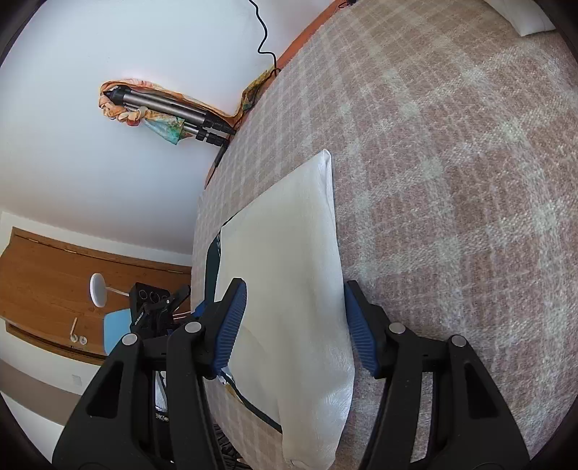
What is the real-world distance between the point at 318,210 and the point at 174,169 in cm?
65.8

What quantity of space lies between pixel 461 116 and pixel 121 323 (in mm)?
1317

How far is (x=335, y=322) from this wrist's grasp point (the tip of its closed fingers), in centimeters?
3.2

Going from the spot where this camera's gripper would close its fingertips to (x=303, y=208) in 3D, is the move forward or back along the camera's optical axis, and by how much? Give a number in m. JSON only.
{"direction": "forward", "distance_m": 0.023}

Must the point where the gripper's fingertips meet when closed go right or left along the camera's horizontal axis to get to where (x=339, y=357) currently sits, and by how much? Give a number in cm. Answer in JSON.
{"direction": "right", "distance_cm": 2.5}

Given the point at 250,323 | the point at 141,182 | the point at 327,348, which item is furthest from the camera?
the point at 141,182

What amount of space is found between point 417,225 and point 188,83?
0.475m

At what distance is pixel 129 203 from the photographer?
830 mm

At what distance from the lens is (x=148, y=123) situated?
35.4cm

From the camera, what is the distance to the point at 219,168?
0.477 metres

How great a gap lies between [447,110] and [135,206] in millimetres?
1133

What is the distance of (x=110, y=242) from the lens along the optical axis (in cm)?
132.1

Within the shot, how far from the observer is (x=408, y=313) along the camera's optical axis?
8.4 cm

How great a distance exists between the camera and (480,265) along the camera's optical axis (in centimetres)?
6.1

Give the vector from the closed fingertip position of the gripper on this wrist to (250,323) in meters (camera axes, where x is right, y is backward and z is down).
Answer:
(-0.036, -0.050, 0.047)

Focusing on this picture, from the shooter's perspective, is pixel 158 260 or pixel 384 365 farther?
pixel 158 260

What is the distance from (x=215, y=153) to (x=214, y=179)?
140mm

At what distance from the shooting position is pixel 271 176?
0.749 feet

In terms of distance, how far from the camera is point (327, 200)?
13.9 cm

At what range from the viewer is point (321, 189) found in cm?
14.2

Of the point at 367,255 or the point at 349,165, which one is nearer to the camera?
the point at 367,255

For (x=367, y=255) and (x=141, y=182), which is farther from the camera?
(x=141, y=182)

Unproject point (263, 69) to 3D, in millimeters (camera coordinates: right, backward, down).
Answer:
(-53, -343, -302)

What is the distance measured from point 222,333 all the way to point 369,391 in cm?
8.0

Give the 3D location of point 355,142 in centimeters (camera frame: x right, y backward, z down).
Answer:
(4.1, -13.3, -5.5)

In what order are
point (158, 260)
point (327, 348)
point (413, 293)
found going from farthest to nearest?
point (158, 260) → point (327, 348) → point (413, 293)

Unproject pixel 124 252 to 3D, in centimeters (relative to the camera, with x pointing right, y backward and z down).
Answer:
(-131.2, -138.4, 19.3)
